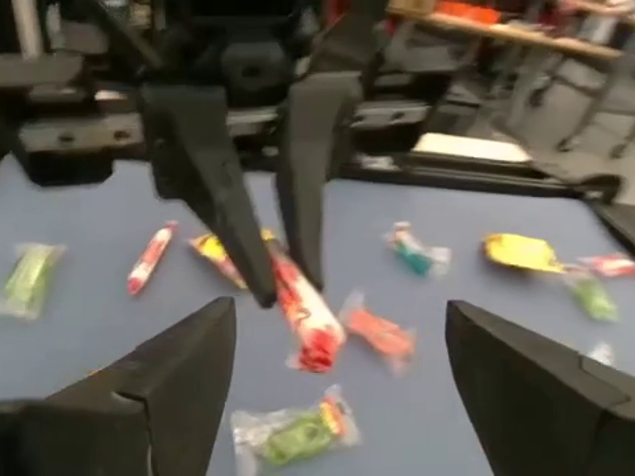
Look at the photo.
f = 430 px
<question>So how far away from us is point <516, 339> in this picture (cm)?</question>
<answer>~8.3 centimeters.</answer>
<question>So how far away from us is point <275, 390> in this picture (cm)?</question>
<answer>~28.7 centimeters.</answer>
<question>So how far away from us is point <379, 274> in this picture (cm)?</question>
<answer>~40.6 centimeters.</answer>
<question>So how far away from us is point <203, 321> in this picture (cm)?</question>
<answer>~8.7 centimeters.</answer>
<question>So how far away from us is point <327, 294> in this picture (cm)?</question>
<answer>~37.0 centimeters.</answer>
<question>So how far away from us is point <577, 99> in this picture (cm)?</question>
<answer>~410.3 centimeters.</answer>
